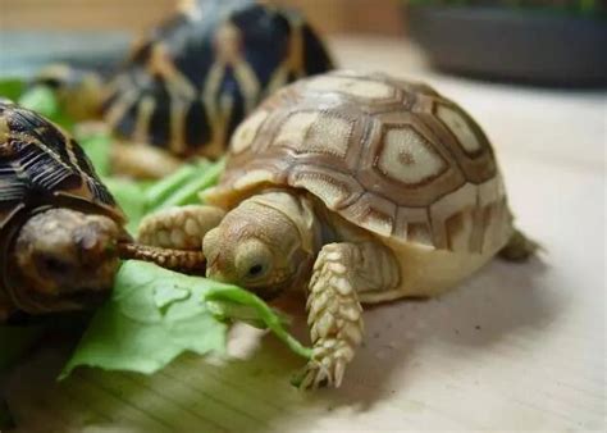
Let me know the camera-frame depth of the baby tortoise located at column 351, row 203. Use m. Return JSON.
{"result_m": 0.212}
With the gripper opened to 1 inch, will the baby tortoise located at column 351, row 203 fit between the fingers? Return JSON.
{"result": false}
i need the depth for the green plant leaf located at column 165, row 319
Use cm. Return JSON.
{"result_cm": 19.1}
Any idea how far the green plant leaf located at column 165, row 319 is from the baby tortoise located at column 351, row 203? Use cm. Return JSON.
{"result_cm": 3.9}
